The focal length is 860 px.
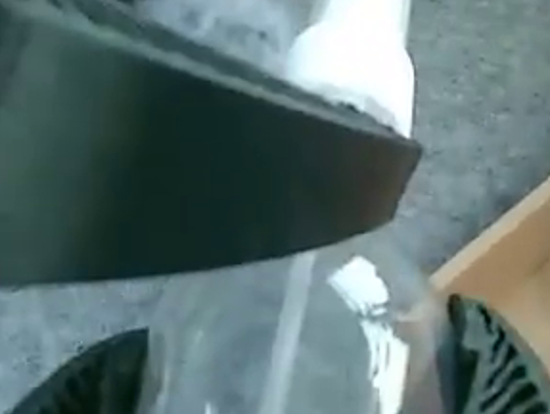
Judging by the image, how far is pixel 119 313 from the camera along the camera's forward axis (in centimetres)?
28.9

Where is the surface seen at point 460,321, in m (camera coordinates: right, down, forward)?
(0.027, 0.016, 0.123)

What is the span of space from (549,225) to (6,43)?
0.251 m

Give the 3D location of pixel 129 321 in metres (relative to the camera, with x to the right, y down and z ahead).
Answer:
(-0.047, 0.037, 0.287)

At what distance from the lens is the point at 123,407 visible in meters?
0.113

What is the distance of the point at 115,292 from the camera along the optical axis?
0.966 feet

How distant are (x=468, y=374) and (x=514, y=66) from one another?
28.3 cm

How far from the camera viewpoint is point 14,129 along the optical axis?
65 mm

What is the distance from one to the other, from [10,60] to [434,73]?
1.068ft

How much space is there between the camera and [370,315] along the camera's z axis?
11.7 centimetres

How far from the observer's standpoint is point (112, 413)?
0.360 ft

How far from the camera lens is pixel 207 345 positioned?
11.9cm

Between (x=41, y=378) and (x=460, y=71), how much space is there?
21.5 cm

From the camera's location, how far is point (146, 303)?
29.2cm

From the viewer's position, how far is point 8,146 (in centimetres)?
6.5

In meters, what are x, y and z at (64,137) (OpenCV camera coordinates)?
(-0.016, -0.005, 0.067)
